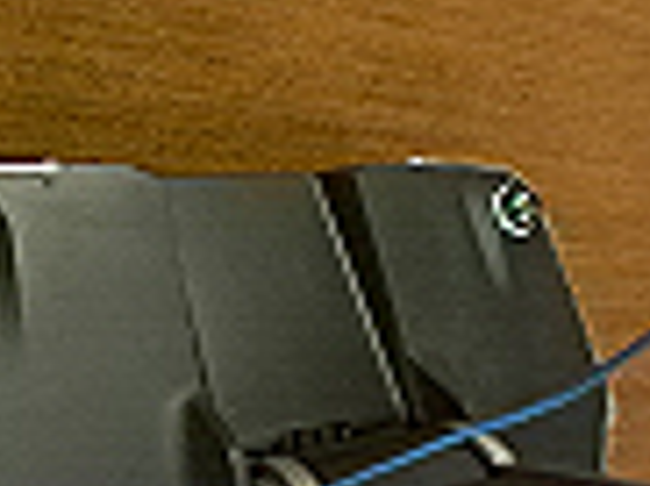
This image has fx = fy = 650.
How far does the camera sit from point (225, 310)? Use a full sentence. In this image, the depth of point (225, 310) is roughly 535 mm.
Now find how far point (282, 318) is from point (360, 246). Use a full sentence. Taking depth into account, point (360, 246) and point (282, 318) are 106 mm apart.
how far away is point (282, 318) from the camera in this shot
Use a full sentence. The estimated depth of point (282, 318) from the camera is 561 mm.
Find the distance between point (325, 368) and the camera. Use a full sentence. The depth of point (325, 368) is 560 mm.
